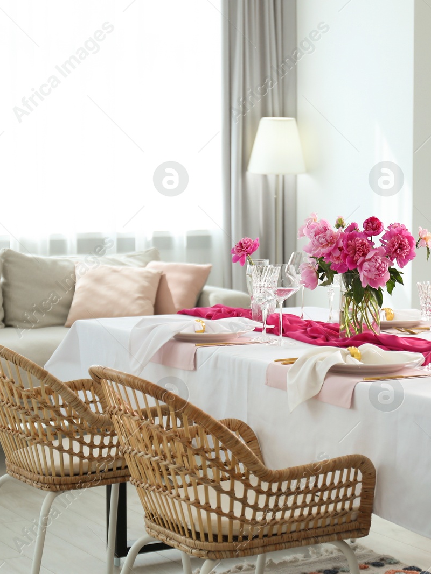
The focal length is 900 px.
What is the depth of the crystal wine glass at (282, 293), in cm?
266.4
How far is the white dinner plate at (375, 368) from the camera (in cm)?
203.7
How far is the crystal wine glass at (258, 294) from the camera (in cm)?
276.7
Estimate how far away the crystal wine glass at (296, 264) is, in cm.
272.5
